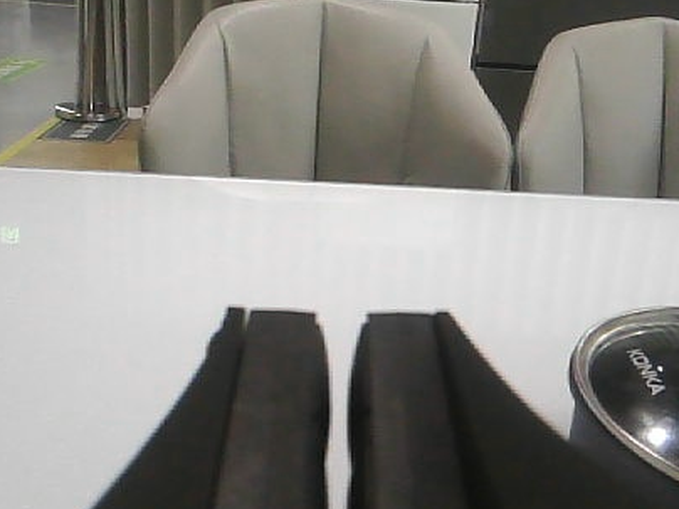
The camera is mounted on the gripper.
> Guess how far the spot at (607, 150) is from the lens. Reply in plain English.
As far as I can tell, the spot at (607, 150) is 115.6 cm from the camera.
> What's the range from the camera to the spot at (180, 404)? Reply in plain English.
The spot at (180, 404) appears at a camera distance of 9.5 cm.
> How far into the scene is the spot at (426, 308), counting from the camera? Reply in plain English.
The camera is separated from the spot at (426, 308) by 61.7 cm.
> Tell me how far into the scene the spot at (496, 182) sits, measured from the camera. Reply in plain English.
Looking through the camera, the spot at (496, 182) is about 106.3 cm away.
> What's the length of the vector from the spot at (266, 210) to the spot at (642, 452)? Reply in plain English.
Going straight from the spot at (266, 210) to the spot at (642, 452) covers 51.5 cm.
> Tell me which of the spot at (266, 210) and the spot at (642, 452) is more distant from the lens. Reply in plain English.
Given the spot at (266, 210) and the spot at (642, 452), the farther one from the lens is the spot at (266, 210).
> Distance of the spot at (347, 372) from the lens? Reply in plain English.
In this image, the depth of the spot at (347, 372) is roughly 52.6 cm.
